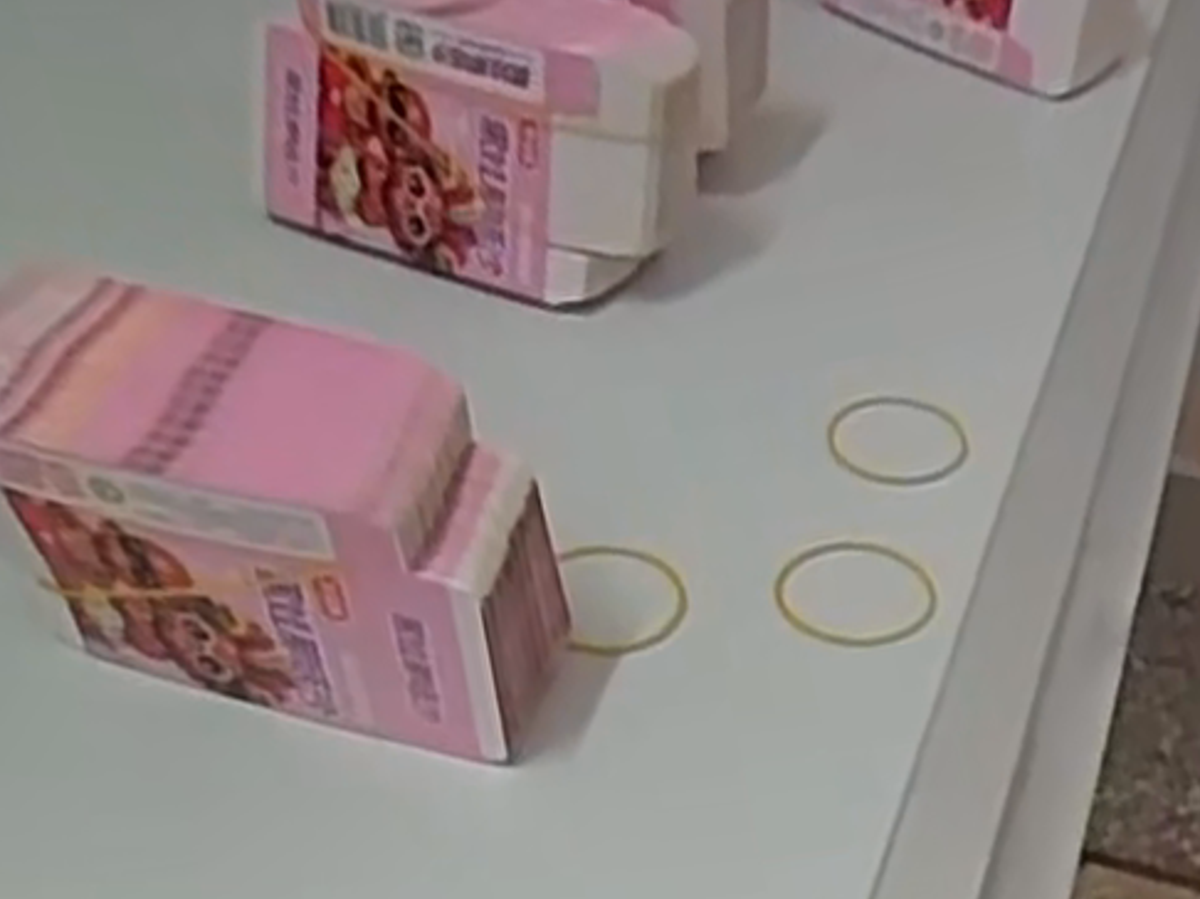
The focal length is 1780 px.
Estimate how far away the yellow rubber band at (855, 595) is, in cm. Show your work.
Edges: (770, 592), (939, 592)
Actual size ≈ 4.7 cm
Size in the image = 939 - 770 = 169 px
Depth = focal length · actual size / size in the image = 1780 · 4.7 / 169 = 49.5 cm
